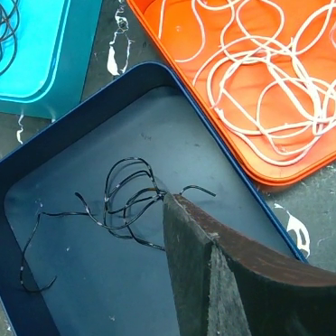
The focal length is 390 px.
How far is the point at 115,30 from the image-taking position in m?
0.333

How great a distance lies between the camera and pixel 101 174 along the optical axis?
0.315m

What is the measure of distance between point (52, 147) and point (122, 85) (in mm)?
80

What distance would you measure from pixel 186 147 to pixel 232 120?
39mm

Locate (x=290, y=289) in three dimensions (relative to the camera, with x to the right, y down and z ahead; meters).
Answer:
(0.017, 0.017, 0.060)

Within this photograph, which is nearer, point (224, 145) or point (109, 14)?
point (224, 145)

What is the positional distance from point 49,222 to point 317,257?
0.653 feet

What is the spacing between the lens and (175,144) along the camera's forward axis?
1.009ft

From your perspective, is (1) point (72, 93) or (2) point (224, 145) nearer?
(2) point (224, 145)

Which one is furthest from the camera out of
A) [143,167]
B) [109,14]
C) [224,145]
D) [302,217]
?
[109,14]

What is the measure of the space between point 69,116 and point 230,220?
13.7 cm

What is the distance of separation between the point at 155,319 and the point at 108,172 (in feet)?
0.381

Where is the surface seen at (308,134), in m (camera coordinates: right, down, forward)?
(0.095, -0.024, 0.292)

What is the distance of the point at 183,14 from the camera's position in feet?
1.048

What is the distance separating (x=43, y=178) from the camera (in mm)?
323

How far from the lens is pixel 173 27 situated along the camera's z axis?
12.57 inches

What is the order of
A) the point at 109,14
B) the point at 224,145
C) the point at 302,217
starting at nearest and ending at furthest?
1. the point at 224,145
2. the point at 302,217
3. the point at 109,14

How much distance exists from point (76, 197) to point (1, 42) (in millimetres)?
170

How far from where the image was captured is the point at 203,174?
0.301 meters

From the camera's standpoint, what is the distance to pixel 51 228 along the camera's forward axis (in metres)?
0.316

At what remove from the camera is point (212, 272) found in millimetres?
93

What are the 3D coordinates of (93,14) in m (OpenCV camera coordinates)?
(-0.064, -0.132, 0.326)
